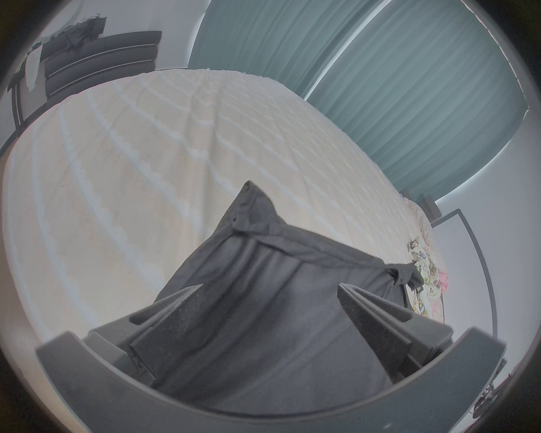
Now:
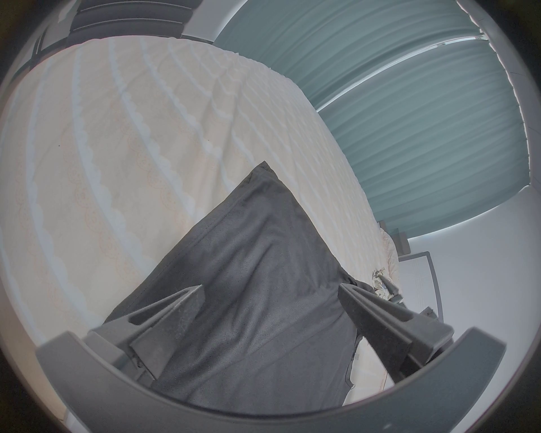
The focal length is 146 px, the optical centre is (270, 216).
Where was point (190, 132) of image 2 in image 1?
[175, 146]
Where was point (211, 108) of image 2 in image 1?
[192, 120]
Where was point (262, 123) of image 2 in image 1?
[247, 121]
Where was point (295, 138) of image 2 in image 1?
[286, 127]
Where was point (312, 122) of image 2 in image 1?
[301, 109]
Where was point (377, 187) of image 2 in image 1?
[389, 155]
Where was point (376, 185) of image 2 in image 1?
[388, 154]
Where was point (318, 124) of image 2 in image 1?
[308, 110]
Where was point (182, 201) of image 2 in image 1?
[177, 205]
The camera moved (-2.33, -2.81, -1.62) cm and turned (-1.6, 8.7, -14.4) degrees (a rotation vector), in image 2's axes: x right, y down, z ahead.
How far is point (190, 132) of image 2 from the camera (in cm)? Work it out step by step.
In image 1: (175, 146)
Lens distortion: too large to triangulate
Estimated depth ≈ 17.8 cm
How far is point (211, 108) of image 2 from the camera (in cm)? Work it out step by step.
In image 1: (192, 120)
Lens distortion: too large to triangulate
Estimated depth ≈ 21.8 cm
